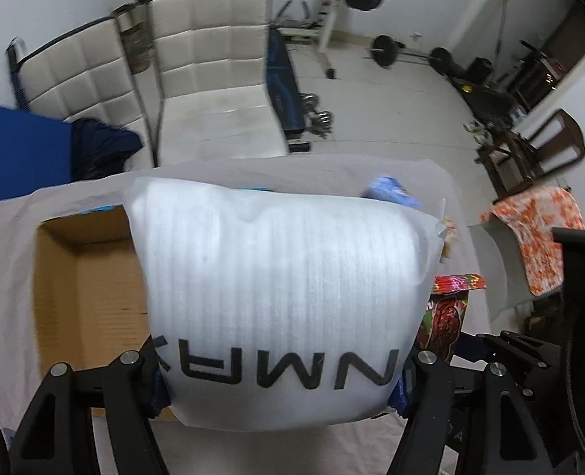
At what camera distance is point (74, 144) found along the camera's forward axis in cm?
57.5

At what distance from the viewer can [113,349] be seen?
29.3cm

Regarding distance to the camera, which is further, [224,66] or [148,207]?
[224,66]

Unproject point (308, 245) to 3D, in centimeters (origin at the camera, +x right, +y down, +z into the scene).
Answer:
(0.5, 0.2, 7.8)

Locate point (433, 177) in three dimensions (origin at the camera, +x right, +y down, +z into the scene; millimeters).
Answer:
(311, -130, 515)

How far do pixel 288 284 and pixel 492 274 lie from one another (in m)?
1.137

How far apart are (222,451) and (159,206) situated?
1.257ft

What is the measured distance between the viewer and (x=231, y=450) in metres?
0.282

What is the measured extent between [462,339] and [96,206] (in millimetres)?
500

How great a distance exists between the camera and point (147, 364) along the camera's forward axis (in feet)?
0.244

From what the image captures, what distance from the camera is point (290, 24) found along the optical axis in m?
1.527

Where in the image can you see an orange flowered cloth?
[534,233]

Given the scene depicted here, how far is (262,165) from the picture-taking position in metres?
0.423

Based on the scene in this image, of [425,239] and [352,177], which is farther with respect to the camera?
[352,177]

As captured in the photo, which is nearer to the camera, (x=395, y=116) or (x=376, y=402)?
(x=376, y=402)

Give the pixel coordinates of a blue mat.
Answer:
(11, 164)

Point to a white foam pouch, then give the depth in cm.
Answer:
(283,294), 7.2 cm

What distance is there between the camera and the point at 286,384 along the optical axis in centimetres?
7.2

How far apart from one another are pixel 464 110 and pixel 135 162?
103.93 inches

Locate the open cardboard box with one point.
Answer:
(80,285)

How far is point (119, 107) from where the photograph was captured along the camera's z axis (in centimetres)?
67.1
